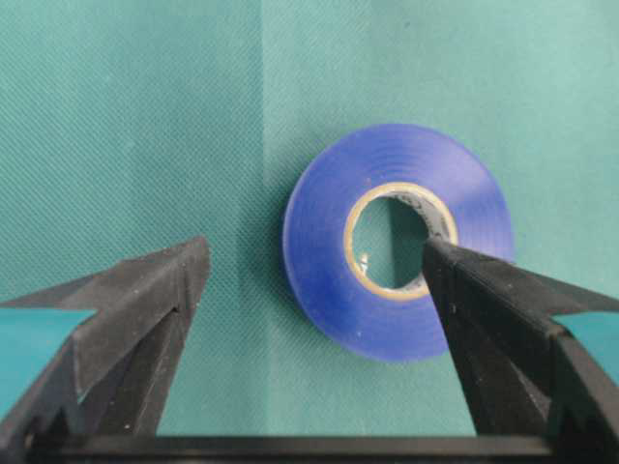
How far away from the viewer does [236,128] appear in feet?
0.680

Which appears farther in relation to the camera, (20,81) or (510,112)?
(510,112)

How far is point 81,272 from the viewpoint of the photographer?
196mm

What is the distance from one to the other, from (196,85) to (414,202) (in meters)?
0.083

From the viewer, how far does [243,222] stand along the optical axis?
0.205m

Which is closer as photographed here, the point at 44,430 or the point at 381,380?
the point at 44,430

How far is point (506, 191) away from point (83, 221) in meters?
0.145

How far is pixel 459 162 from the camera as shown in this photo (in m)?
0.199

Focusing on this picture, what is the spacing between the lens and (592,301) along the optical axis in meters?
0.107

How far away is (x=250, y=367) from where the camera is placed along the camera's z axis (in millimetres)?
201

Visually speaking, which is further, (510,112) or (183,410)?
(510,112)

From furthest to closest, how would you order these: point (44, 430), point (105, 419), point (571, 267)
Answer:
1. point (571, 267)
2. point (105, 419)
3. point (44, 430)

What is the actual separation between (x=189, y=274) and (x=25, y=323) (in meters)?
0.052

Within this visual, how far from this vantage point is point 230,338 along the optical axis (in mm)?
201

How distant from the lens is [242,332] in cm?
20.1

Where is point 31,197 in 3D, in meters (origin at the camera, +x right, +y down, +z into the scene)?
(-0.085, -0.010, 0.195)

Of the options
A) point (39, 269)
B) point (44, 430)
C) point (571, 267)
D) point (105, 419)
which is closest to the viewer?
point (44, 430)

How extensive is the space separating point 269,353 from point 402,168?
7.4 centimetres

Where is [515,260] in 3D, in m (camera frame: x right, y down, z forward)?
(0.077, 0.012, 0.218)

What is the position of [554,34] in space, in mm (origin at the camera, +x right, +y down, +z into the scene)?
(95, -72, 228)

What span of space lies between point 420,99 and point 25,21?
13.5 centimetres

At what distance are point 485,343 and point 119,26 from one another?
0.154m

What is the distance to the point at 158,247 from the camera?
0.200m
